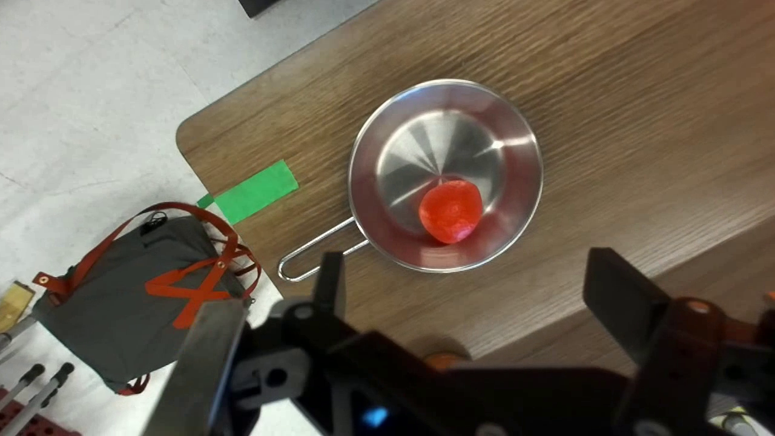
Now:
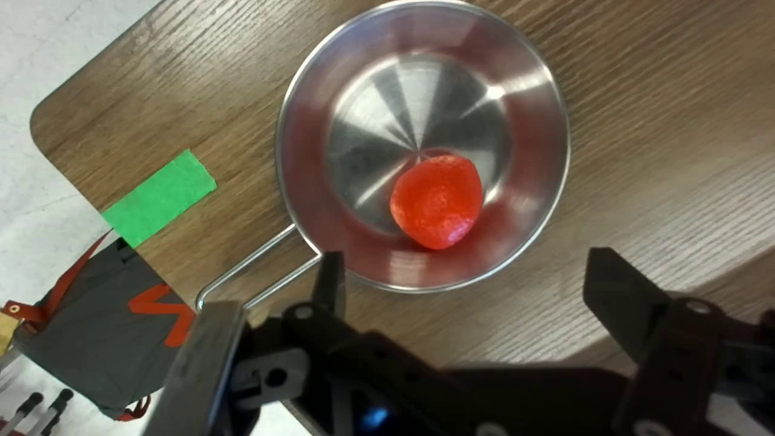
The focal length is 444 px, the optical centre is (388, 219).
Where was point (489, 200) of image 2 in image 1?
[486, 212]
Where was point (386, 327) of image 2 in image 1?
[403, 299]
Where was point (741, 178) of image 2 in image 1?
[658, 213]
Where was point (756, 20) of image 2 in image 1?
[671, 109]
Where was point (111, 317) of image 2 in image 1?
[127, 296]
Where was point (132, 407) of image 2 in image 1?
[132, 382]
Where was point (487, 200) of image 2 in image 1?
[485, 211]
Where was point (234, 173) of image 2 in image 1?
[311, 179]
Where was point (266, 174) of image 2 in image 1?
[333, 182]
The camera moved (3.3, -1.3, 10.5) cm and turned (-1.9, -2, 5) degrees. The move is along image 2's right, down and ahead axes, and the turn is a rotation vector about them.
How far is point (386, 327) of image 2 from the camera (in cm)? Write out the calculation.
Same point in image 1: (403, 299)
Lens distortion: small
Without the rotation = (403, 299) rotated by (1.9, 2, -5) degrees = (425, 282)
Disparity in y = 282 - 327 = -45 px
Pixels from centre = 282 - 219 = 63 px
Depth = (focal length * move down - pixels from centre * move ahead) / disparity = (444 * (-1.3) - 63 * 10.5) / (-45) = (-577.2 - 661.5) / (-45) = -1238.7 / (-45) = 27.5 cm
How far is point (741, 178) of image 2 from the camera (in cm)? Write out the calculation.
Same point in image 1: (658, 213)
Lens distortion: small
Without the rotation = (658, 213) rotated by (1.9, 2, -5) degrees = (678, 173)
Disparity in x = 678 - 741 = -63 px
Pixels from centre = 678 - 388 = 290 px
Depth = (focal length * move right - pixels from centre * move ahead) / disparity = (444 * 3.3 - 290 * 10.5) / (-63) = (1465.2 - 3045) / (-63) = -1579.8 / (-63) = 25.1 cm
